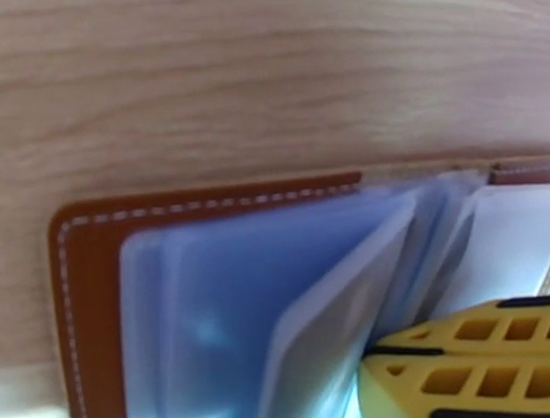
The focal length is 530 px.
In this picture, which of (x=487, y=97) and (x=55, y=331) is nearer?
(x=55, y=331)

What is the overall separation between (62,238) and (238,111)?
3.4 centimetres

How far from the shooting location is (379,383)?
0.360ft

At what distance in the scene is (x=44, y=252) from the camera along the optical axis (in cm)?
7.8

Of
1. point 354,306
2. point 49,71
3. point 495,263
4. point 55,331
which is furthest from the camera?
point 495,263

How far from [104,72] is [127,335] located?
0.147 feet

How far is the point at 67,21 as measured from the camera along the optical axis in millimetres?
63

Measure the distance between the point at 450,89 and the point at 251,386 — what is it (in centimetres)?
7.6

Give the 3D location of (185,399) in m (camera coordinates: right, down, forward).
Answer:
(-0.018, 0.038, 0.099)

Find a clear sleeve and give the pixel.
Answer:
(323, 388)

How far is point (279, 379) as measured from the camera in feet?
0.32

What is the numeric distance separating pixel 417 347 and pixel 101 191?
81 millimetres

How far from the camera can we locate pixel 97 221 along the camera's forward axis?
7.7cm

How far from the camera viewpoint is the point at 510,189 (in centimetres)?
13.0

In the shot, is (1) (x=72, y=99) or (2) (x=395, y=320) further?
(2) (x=395, y=320)

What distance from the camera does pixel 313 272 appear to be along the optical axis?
10.2 cm

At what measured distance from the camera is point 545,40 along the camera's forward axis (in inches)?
4.52

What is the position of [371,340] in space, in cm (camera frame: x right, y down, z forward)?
(2.4, 3.2, 12.6)
